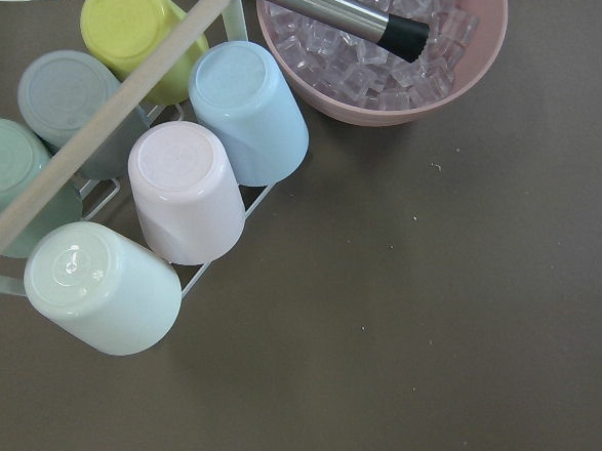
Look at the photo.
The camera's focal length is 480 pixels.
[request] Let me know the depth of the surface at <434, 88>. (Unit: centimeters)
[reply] About 40.2 cm
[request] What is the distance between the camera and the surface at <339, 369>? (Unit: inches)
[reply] About 16.1 in
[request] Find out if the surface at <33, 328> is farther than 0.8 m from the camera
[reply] No
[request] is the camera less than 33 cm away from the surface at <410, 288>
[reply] No
